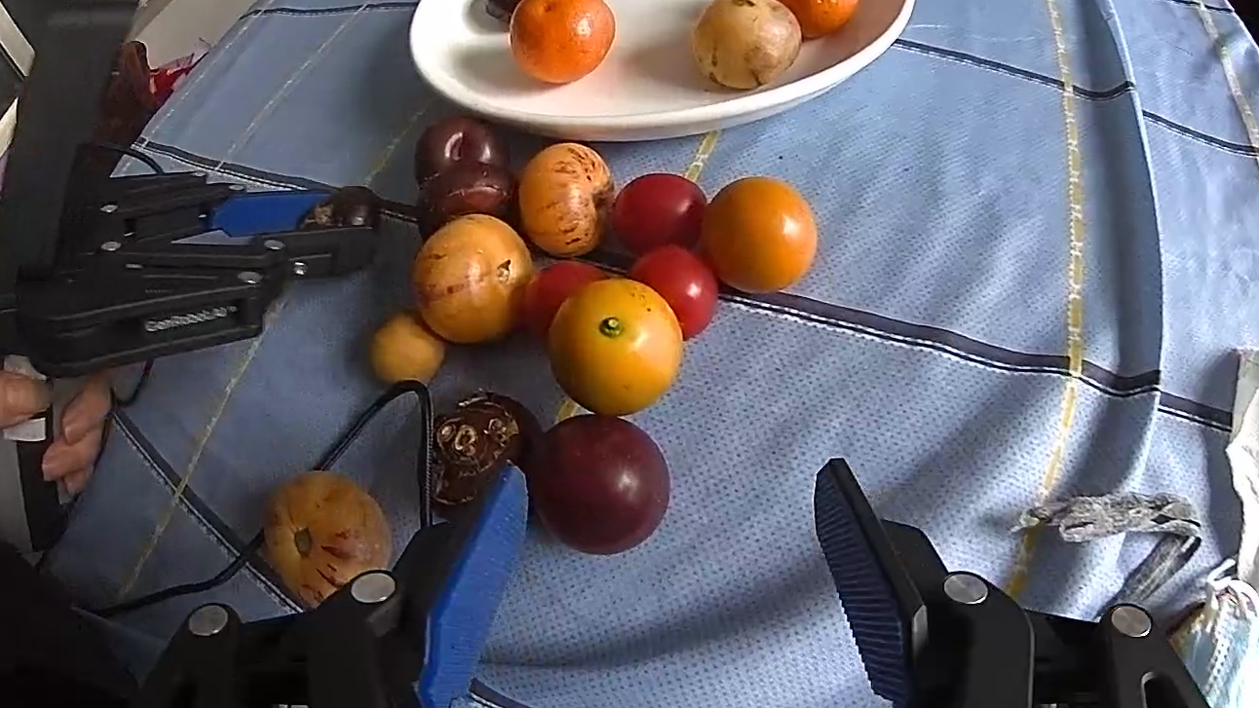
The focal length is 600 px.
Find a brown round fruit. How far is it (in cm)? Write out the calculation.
Location: (472, 268)
Opposite edges: (454, 342), (486, 215)
Apparent size = √((486 - 454)² + (342 - 215)²) = 131 px
Physical size ≈ 4.3 cm
Distance from the camera = focal length × physical size / apparent size = 600 × 4.3 / 131 = 19.7 cm
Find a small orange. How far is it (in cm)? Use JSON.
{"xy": [563, 26], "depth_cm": 23.1}
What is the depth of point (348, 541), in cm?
15.1
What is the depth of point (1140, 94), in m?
0.235
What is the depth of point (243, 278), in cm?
14.9
